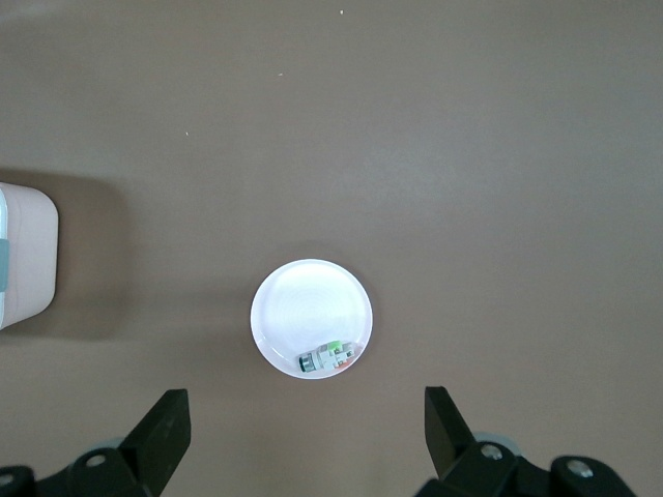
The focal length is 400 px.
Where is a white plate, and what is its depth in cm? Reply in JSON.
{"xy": [312, 304], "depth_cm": 62.0}
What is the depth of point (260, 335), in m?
0.616
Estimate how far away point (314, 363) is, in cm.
60.1
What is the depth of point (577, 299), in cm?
61.6
